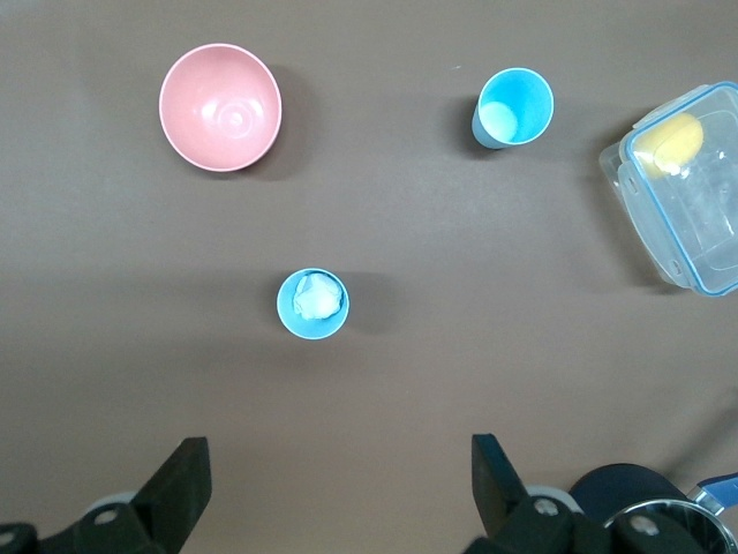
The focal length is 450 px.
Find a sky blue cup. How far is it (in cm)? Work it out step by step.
Position in the image: (514, 106)
Endpoints: (513, 68), (513, 146)
Span in the image = 146 − 68 = 78 px
Actual span ≈ 8.8 cm
Depth = focal length × actual span ÷ span in the image = 450 × 8.8 ÷ 78 = 50.8 cm
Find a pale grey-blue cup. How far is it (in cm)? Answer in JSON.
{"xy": [311, 305], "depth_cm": 53.6}
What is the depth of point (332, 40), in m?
0.519
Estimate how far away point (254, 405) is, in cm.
56.9
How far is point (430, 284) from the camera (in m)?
0.548
